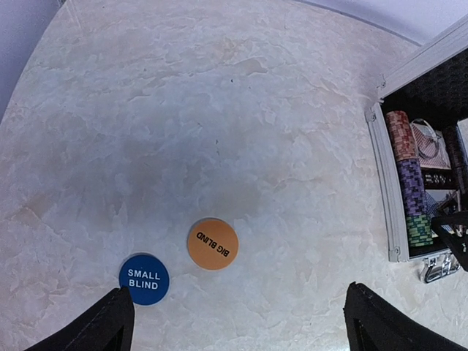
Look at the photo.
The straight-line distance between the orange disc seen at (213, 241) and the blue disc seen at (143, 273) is 75 millimeters.
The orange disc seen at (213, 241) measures 49 millimeters across.
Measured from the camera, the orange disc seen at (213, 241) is 242 millimeters away.
